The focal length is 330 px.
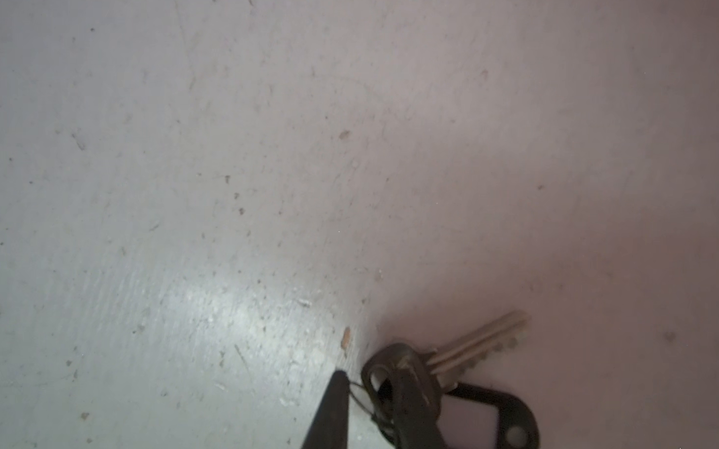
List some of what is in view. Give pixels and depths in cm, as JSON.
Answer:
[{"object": "black key", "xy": [474, 342], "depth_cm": 10.2}]

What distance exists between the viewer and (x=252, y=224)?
11.4 cm

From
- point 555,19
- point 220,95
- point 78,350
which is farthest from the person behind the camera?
point 78,350

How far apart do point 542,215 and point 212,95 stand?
11.1cm

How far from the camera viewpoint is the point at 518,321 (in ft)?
0.32

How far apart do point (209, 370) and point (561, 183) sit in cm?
13.0

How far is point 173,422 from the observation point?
5.11 inches

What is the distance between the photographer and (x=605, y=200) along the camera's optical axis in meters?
0.09

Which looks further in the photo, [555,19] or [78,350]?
[78,350]

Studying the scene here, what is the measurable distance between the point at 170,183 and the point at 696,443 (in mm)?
176

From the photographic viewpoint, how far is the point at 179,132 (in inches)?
4.56

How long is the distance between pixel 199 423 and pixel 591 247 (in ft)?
0.47

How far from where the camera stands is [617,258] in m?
0.09

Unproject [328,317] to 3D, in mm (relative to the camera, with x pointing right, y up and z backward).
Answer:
(-10, -29, -112)

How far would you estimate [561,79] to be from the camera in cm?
8.9

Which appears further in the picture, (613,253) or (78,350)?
(78,350)

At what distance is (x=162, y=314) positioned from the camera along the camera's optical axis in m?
0.13

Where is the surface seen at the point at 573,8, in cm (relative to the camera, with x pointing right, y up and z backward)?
(5.9, 5.6, -8.6)
